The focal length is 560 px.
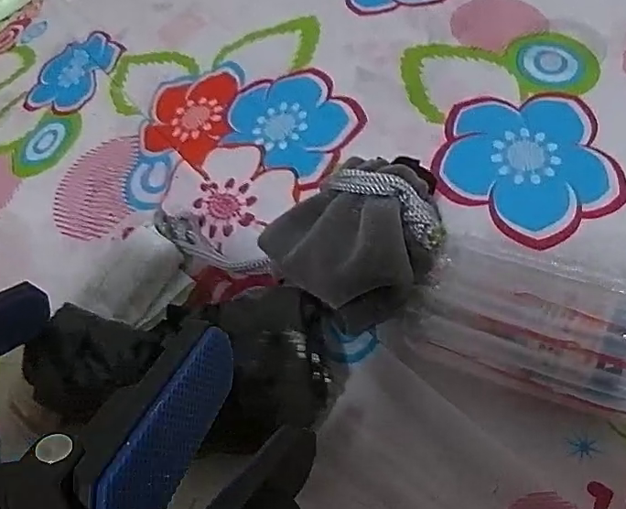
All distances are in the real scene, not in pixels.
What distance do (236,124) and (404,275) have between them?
0.139 m

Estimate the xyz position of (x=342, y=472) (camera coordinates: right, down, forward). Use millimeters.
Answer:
(6, 70, 171)

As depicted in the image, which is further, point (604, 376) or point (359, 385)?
point (359, 385)

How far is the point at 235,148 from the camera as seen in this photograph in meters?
0.263

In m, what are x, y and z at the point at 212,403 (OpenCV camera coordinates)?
(-0.022, 0.031, 0.113)

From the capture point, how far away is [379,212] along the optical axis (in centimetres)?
17.9

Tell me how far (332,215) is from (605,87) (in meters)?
0.155

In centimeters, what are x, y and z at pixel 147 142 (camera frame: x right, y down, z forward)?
(-8.6, -5.3, 27.8)

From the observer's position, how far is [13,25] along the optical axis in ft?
1.384

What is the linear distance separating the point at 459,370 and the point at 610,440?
0.055 m

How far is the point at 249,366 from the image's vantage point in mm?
163

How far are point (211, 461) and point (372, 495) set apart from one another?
0.181 ft

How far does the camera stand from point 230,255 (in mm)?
228

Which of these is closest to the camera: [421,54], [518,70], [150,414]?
[150,414]

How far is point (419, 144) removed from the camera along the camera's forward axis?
238 millimetres

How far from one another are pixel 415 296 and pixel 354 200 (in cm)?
3.7

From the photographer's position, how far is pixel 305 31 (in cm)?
30.6

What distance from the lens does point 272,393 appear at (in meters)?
0.161

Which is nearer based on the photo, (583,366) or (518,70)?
(583,366)

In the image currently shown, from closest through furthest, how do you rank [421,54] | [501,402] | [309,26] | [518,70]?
[501,402], [518,70], [421,54], [309,26]

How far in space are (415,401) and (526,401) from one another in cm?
3.6

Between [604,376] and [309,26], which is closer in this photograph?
[604,376]

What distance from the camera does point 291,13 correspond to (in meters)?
0.321
